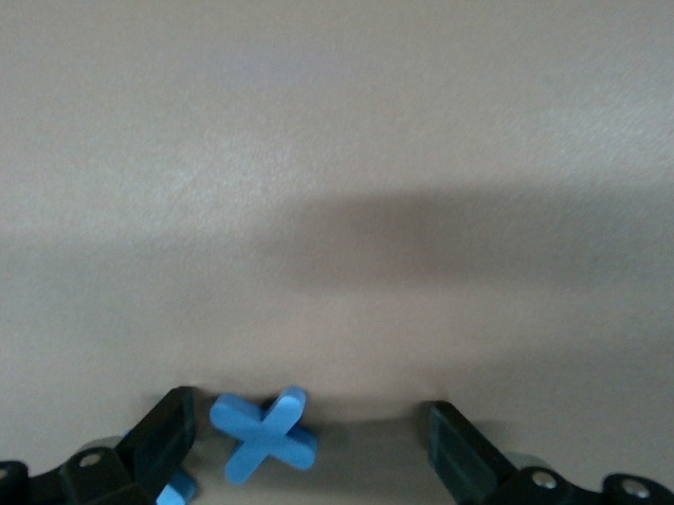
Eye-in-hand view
**I'd like the distance from the camera to the spot at <80, 399>. Use m.**
0.147

**Depth of the spot at <565, 366> from the viewer? Use m.**
0.131

**I want to know how far the spot at <535, 385> is from the camera. Use m.**
0.133

**In this picture, how far from the camera is the spot at <140, 434>? Use m.**
0.121

**how far between the spot at <565, 366> and the spot at <596, 83>
Use m.**
0.089

**What's the distance from my viewpoint to the spot at <273, 32>? Use m.**
0.128

